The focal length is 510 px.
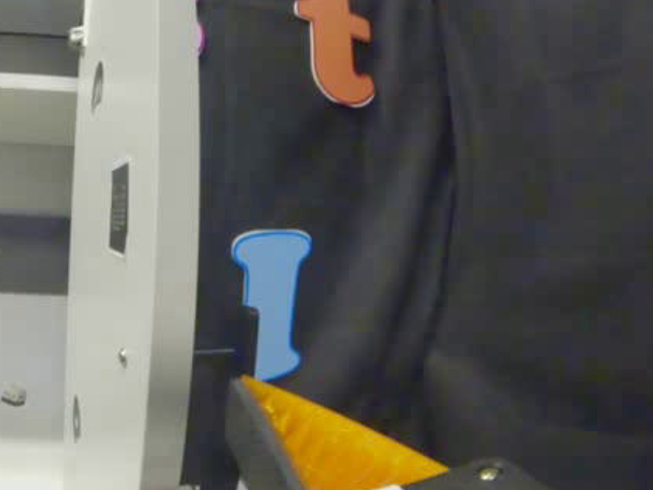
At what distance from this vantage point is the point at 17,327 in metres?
0.56

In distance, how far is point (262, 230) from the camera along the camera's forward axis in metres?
0.72

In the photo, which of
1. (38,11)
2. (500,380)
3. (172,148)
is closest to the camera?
(172,148)

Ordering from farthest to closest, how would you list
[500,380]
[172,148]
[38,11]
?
[500,380]
[38,11]
[172,148]

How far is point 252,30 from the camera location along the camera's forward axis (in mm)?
735

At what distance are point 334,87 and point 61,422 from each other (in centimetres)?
70.6

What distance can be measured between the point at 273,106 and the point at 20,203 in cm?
41.3

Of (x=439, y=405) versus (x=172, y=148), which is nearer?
(x=172, y=148)

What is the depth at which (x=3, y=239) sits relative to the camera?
0.55 metres

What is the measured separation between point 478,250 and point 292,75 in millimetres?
440

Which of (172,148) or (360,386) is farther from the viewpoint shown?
(360,386)

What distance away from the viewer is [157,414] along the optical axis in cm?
13.9

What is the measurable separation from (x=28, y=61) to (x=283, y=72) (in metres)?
0.40

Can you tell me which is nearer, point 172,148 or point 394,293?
point 172,148

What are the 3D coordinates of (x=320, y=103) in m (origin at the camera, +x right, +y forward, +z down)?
(0.000, 0.779, -0.252)

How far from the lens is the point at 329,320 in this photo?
0.77 meters

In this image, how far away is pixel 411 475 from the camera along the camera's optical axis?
0.11m

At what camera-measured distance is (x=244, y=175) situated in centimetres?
71.5

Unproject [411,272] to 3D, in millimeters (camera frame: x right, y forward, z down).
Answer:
(139, 797, 50)

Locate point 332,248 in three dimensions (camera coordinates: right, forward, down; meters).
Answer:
(0.010, 0.776, 0.007)

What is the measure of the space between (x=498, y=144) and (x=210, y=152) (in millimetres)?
483

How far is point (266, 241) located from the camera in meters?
0.73

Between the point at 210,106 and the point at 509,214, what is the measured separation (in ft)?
1.68
